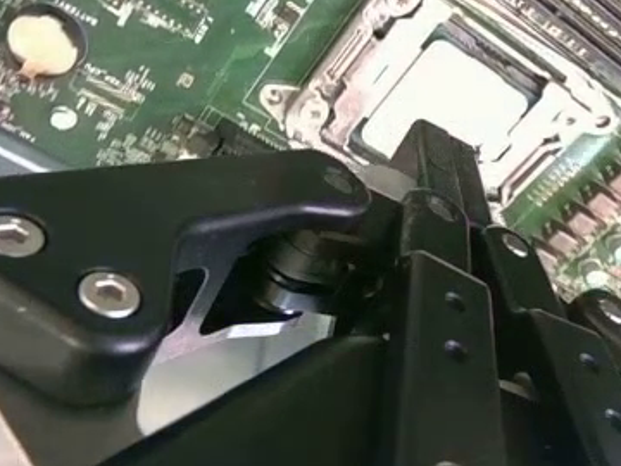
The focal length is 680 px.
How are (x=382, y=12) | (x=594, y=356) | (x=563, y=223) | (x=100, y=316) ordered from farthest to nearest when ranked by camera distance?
(x=563, y=223) > (x=382, y=12) > (x=594, y=356) > (x=100, y=316)

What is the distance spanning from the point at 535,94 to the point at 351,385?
15.9 centimetres

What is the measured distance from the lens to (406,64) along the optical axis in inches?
8.05

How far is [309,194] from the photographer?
0.349 feet

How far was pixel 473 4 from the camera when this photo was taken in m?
0.193

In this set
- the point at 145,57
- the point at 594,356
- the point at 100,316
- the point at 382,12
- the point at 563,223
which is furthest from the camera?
the point at 563,223

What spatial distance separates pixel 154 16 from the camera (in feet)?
0.684

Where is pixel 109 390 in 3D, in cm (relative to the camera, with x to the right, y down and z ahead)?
(-2.0, 1.6, 7.3)

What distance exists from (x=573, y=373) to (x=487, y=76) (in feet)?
0.447

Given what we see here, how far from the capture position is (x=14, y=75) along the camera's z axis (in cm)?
22.4

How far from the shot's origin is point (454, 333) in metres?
0.085

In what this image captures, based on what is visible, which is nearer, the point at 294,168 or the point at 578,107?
the point at 294,168

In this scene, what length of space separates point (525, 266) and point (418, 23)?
0.341 feet

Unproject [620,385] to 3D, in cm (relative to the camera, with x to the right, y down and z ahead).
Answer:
(4.2, 2.1, 8.8)

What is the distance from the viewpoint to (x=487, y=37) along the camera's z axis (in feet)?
0.653

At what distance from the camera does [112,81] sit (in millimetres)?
223

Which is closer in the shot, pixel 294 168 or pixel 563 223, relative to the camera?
pixel 294 168

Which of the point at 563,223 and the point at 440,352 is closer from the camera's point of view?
the point at 440,352

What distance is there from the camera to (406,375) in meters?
0.075

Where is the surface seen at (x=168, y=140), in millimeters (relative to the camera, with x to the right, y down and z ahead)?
(-47, -31, 234)

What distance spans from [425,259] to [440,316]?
0.49 inches

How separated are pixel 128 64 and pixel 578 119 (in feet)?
0.476

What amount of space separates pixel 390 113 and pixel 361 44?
0.080 feet
